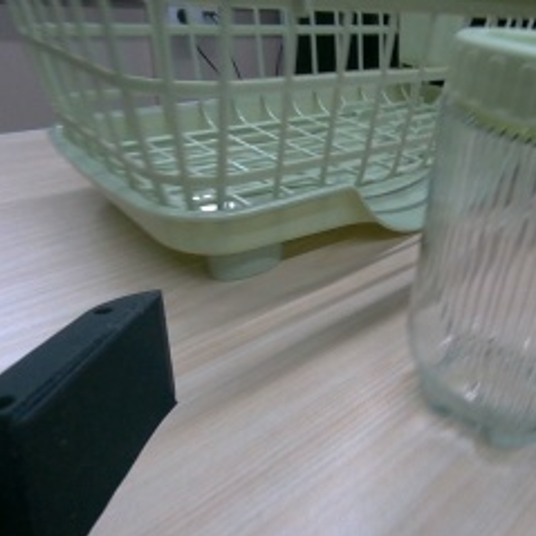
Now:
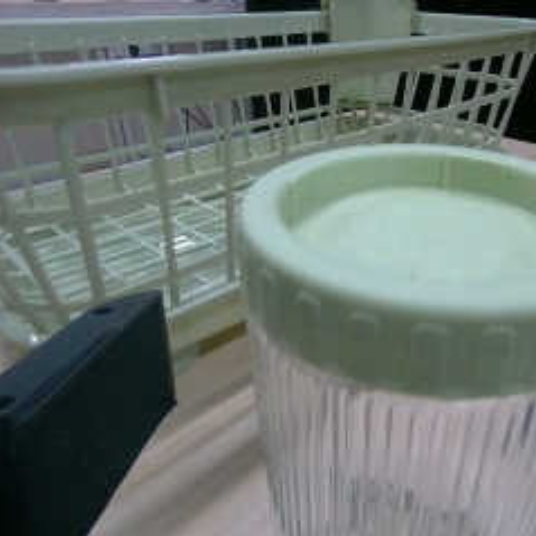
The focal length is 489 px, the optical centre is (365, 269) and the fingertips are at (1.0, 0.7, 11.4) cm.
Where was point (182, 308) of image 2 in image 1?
[281, 201]
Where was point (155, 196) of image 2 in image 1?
[282, 89]
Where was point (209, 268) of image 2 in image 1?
[307, 169]
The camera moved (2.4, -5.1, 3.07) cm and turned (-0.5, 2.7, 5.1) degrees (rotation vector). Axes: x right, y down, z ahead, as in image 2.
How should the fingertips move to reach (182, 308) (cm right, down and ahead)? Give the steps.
In image 1: (281, 201)
Lens distortion: small
Corrected for the turn = (281, 201) rotated by (0.5, -2.7, -5.1) degrees = (251, 205)
Parallax in y = 205 - 308 = -103 px
Pixels from centre = 205 - 269 = -64 px
Depth = (focal length × move down - pixels from centre × move ahead) / parallax = (489 × (-5.1) - (-64) × 3.07) / (-103) = (-2493.9 - (-196.48)) / (-103) = -2297.42 / (-103) = 22.3 cm
Right of the camera = (x - centre x) × depth / focal length = (182 - 365) × 22.3 / 489 = -8.3 cm
Down from the camera = (y - centre y) × depth / focal length = (308 - 269) × 22.3 / 489 = 1.8 cm
Offset = (right, down, depth) - fingertips = (-8.3, 1.8, 22.3) - (1.0, 0.7, 11.4) = (-9.3, 1.1, 10.9) cm
Between the fingers? no
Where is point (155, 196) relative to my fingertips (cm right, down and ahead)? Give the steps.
In image 1: (282, 89)
Lens distortion: small
Corrected for the turn = (282, 89) rotated by (0.5, -2.7, -5.1) degrees = (242, 92)
Parallax in y = 92 - 196 = -104 px
Pixels from centre = 92 - 269 = -177 px
Depth = (focal length × move down - pixels from centre × move ahead) / parallax = (489 × (-5.1) - (-177) × 3.07) / (-104) = (-2493.9 - (-543.39)) / (-104) = -1950.51 / (-104) = 18.8 cm
Right of the camera = (x - centre x) × depth / focal length = (155 - 365) × 18.8 / 489 = -8.1 cm
Down from the camera = (y - centre y) × depth / focal length = (196 - 269) × 18.8 / 489 = -2.8 cm
Offset = (right, down, depth) - fingertips = (-8.1, -2.8, 18.8) - (1.0, 0.7, 11.4) = (-9.1, -3.5, 7.4) cm
Between the fingers? no
